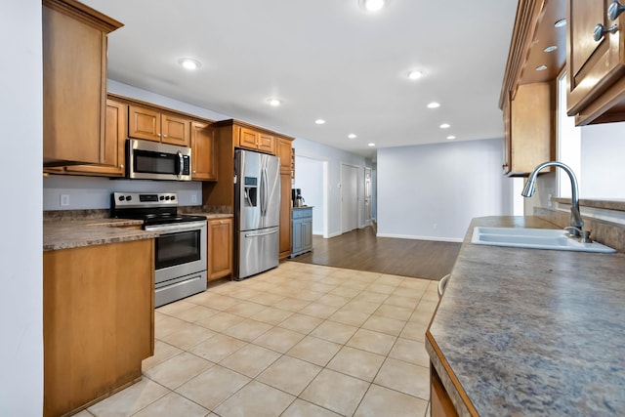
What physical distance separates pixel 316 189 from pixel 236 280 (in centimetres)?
459

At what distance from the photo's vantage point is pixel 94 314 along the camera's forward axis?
1576mm

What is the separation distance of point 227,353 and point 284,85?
2.70 m

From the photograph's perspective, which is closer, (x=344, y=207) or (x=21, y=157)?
(x=21, y=157)

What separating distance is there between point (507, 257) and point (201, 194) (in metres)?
3.75

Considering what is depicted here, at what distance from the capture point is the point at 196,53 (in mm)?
2562

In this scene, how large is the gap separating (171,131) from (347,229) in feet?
19.1

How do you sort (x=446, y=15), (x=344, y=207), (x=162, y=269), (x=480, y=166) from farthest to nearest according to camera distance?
(x=344, y=207) → (x=480, y=166) → (x=162, y=269) → (x=446, y=15)

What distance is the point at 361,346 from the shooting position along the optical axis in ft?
7.19

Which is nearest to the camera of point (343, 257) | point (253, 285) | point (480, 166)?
point (253, 285)

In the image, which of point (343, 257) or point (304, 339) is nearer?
point (304, 339)

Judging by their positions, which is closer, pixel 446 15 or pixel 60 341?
pixel 60 341

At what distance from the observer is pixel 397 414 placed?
59.7 inches

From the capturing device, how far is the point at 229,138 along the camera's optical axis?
3.82 metres

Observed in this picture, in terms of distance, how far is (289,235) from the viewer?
5.04 m

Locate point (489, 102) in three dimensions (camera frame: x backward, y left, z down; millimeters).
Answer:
(-3852, -2317, -1392)

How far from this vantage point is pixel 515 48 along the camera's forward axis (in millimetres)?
2145

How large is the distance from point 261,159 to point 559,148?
10.5ft

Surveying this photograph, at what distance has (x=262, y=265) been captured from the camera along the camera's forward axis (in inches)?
163

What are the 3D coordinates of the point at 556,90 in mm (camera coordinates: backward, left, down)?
(-2449, -2026, -982)

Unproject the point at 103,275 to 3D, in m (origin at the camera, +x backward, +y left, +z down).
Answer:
(-1.60, 1.14, 0.37)

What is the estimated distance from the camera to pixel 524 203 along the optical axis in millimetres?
4281

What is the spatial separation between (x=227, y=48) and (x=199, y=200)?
2193 millimetres
